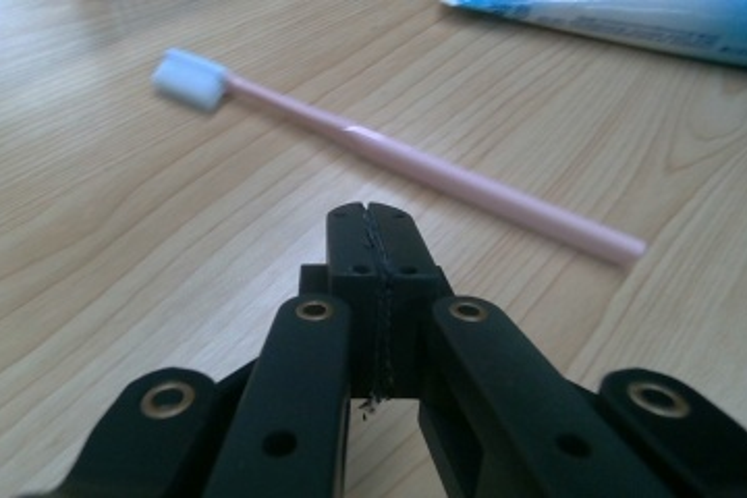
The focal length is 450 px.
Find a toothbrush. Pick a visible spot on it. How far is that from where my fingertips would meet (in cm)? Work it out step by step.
Where the fingertips would meet: pixel (376, 257), depth ≈ 11.2 cm
Toothbrush: pixel (416, 164), depth ≈ 17.1 cm
Forward = object depth − fingertip depth = 17.1 − 11.2 = 5.9 cm
Right of the fingertips ≈ 2.0 cm
Down from the fingertips ≈ -3.4 cm
Straight-line distance = √(forward² + right² + down²) = √(5.9² + 2.0² + (-3.4)²) = 7.1 cm
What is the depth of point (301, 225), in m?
0.15
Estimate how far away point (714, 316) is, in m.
0.16
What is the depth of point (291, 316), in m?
0.07
